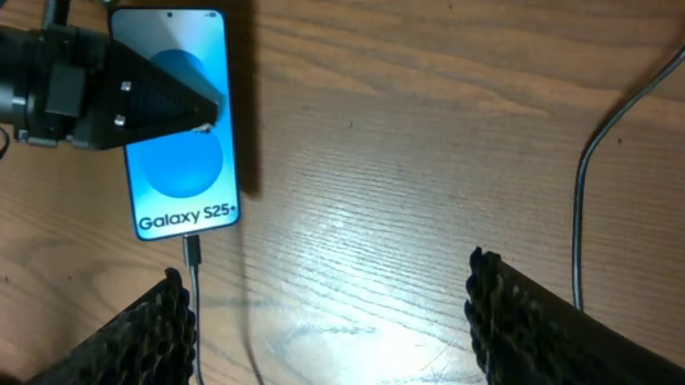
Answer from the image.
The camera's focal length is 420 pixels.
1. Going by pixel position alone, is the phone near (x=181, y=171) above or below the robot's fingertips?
above
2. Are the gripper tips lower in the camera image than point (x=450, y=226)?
yes
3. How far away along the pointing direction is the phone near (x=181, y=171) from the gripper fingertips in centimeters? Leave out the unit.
18.6
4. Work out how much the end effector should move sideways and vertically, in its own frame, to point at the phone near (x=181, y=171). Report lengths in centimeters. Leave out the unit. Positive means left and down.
[9.5, 6.1]
